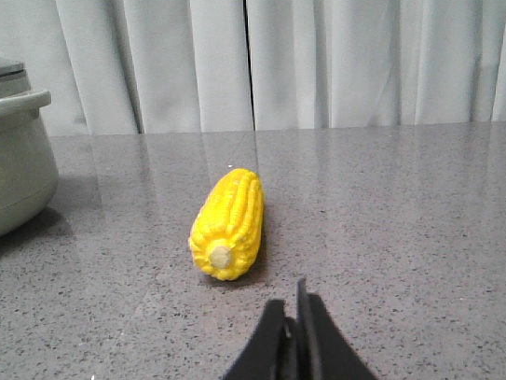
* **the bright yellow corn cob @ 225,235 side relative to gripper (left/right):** left
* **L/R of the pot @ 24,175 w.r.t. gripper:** left
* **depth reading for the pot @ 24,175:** 395 millimeters
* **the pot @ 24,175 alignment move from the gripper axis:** 228 millimeters left, 43 millimeters down
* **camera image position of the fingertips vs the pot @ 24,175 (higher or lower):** lower
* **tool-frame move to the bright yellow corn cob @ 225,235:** 44 millimeters left, 55 millimeters down, 182 millimeters forward
